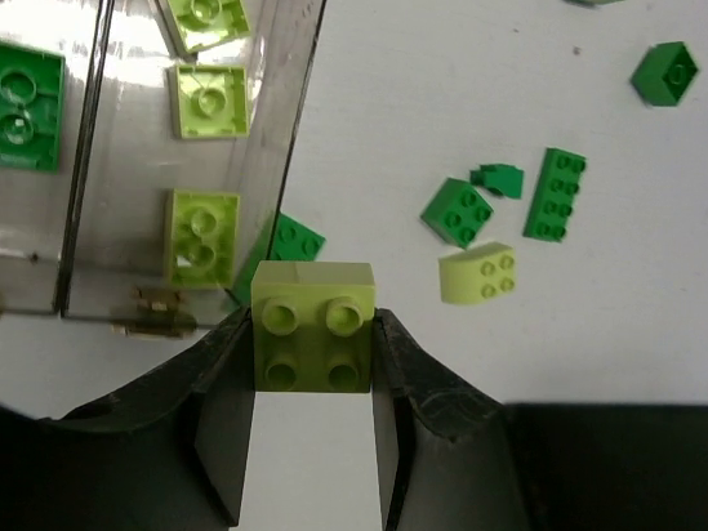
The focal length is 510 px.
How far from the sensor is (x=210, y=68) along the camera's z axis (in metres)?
0.220

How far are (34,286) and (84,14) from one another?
12.5cm

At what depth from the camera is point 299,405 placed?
0.322 metres

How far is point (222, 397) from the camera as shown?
0.093 metres

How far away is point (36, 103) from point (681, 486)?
0.773 feet

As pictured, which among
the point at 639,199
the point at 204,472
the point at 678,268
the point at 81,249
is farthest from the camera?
the point at 678,268

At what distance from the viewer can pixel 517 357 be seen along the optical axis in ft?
1.323

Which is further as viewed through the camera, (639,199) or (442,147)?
(639,199)

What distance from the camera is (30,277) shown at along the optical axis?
0.231 meters

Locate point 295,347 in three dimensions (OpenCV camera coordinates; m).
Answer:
(-0.015, 0.022, 0.133)

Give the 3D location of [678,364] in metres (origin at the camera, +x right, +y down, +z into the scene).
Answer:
(0.325, 0.099, 0.516)

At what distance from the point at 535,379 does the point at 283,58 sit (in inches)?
12.71

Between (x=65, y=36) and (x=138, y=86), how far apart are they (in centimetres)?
3.5

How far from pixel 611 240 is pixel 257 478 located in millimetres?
327

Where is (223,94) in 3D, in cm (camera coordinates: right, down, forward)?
(-5.9, -7.8, 22.7)

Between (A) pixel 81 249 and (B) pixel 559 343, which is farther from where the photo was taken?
(B) pixel 559 343

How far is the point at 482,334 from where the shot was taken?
0.379 meters

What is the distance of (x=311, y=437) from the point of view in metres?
0.333

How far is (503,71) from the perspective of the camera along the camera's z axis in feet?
1.059

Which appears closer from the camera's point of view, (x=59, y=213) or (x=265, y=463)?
(x=59, y=213)

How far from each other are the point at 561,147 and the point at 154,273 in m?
0.286

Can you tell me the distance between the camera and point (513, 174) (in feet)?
1.082

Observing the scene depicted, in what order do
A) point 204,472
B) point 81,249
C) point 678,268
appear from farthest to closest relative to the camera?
point 678,268 → point 81,249 → point 204,472
